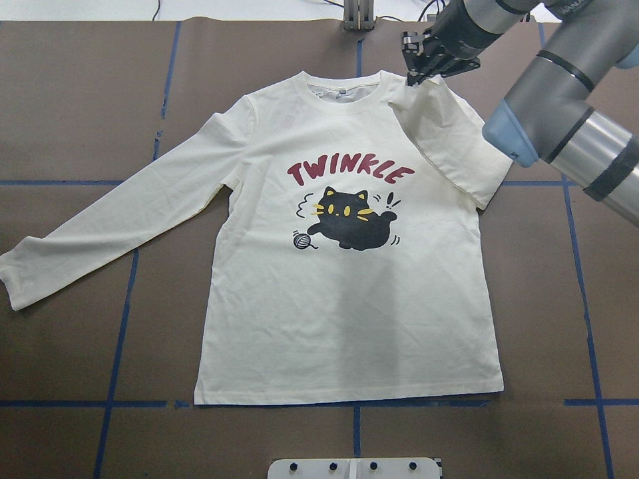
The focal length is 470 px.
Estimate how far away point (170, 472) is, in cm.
71.7
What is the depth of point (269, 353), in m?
0.782
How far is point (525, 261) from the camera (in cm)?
84.8
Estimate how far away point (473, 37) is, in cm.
56.0
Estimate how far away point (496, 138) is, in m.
0.524
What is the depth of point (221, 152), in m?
0.909
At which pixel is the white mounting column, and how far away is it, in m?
(393, 468), 0.709 m
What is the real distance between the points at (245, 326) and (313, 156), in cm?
34.8
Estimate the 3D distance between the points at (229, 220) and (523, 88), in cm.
55.9
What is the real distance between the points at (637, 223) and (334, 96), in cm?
65.0
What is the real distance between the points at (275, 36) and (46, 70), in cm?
48.5
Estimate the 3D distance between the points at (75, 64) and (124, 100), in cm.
14.4
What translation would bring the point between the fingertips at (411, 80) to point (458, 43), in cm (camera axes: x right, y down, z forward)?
4.4, 0.4, -14.8
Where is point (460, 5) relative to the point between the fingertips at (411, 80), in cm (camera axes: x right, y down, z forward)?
4.1, -2.7, -18.0
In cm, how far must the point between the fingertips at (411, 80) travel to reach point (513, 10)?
23.3
